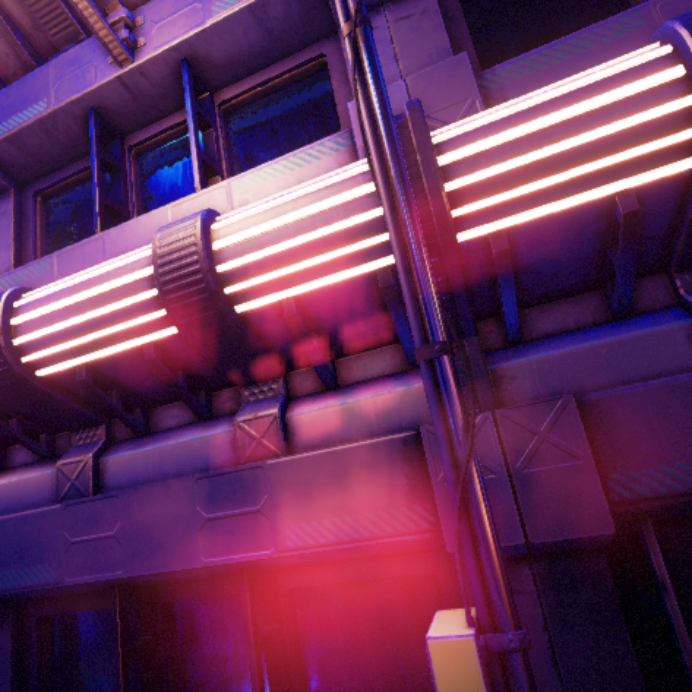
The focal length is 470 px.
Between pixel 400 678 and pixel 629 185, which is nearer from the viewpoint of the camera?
pixel 629 185

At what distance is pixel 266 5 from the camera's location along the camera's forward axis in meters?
4.44

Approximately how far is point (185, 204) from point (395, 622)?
149 inches

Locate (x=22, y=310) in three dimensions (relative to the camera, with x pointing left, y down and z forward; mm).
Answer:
(2560, -268, 3555)

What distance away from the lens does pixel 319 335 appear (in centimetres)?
353

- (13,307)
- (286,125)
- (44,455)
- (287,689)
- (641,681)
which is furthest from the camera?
(286,125)

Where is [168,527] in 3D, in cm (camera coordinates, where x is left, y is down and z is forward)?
(133, 136, 331)

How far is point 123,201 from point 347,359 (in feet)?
10.2

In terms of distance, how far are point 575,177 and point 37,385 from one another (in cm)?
402

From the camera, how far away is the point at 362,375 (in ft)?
12.0

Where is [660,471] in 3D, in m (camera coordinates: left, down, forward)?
(-1.67, 0.68, 2.58)

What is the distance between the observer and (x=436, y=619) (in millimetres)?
1851

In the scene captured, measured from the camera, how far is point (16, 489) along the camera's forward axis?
417 centimetres

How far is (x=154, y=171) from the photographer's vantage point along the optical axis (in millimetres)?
5243

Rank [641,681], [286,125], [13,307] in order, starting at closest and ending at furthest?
[641,681], [13,307], [286,125]

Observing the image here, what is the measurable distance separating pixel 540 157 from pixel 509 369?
4.22 ft

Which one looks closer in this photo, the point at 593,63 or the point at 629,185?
the point at 629,185

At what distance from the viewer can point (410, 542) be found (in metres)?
2.87

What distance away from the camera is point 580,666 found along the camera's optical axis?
2.76 m

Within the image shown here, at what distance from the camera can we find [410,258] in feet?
7.26

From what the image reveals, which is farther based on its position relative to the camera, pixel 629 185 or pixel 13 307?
pixel 13 307

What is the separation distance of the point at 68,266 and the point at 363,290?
9.72ft

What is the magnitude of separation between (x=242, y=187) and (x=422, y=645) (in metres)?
3.79
